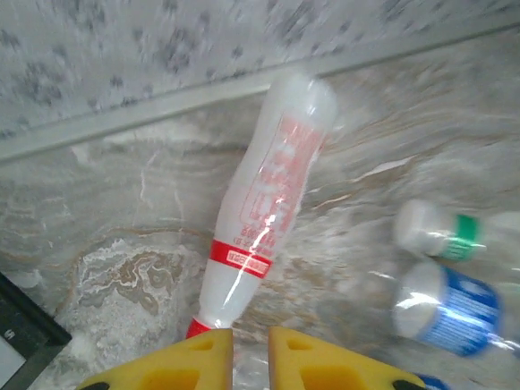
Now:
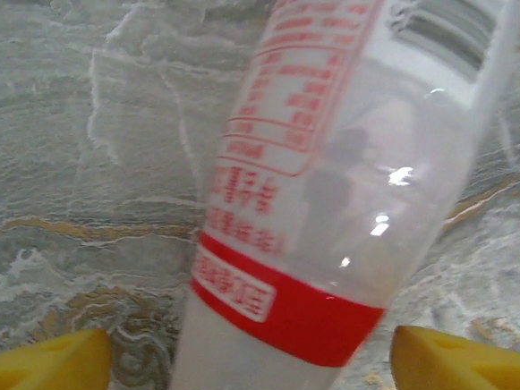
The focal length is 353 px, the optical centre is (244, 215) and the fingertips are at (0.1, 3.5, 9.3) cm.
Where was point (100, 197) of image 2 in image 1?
[145, 219]
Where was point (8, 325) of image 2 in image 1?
[110, 266]
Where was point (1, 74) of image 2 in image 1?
[109, 177]
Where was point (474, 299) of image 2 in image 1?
[292, 251]
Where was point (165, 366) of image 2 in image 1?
[170, 280]
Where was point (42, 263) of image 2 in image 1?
[123, 243]
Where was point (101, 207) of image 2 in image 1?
[145, 222]
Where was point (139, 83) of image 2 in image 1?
[159, 178]
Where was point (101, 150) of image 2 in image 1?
[145, 202]
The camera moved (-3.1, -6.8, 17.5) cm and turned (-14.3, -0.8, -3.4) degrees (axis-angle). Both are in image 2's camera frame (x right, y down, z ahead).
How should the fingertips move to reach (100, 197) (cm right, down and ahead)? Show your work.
In image 1: (145, 219)
Lens distortion: small
Corrected for the turn = (145, 219) rotated by (14.3, 0.8, 3.4) degrees = (150, 123)
Parallax in y = 123 - 197 = -74 px
Pixels from centre = 123 - 215 = -92 px
Depth = (focal length * move down - pixels from centre * move ahead) / parallax = (353 * (-6.8) - (-92) * 17.5) / (-74) = (-2400.4 - (-1610)) / (-74) = -790.4 / (-74) = 10.7 cm
Right of the camera = (x - centre x) * depth / focal length = (100 - 244) * 10.7 / 353 = -4.4 cm
Down from the camera = (y - centre y) * depth / focal length = (197 - 215) * 10.7 / 353 = -0.5 cm
Offset = (right, down, depth) - fingertips = (-4.4, -0.5, 10.7) - (0.1, 3.5, 9.3) = (-4.5, -4.0, 1.4) cm
Between the fingers? no
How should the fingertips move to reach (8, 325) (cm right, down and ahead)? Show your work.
In image 1: (110, 266)
Lens distortion: small
Corrected for the turn = (110, 266) rotated by (14.3, 0.8, 3.4) degrees = (116, 170)
Parallax in y = 170 - 325 = -155 px
Pixels from centre = 170 - 215 = -45 px
Depth = (focal length * move down - pixels from centre * move ahead) / parallax = (353 * (-6.8) - (-45) * 17.5) / (-155) = (-2400.4 - (-787.5)) / (-155) = -1612.9 / (-155) = 10.4 cm
Right of the camera: about -7.1 cm
Down from the camera: about 3.3 cm
Offset = (right, down, depth) - fingertips = (-7.1, 3.3, 10.4) - (0.1, 3.5, 9.3) = (-7.2, -0.2, 1.1) cm
Between the fingers? no
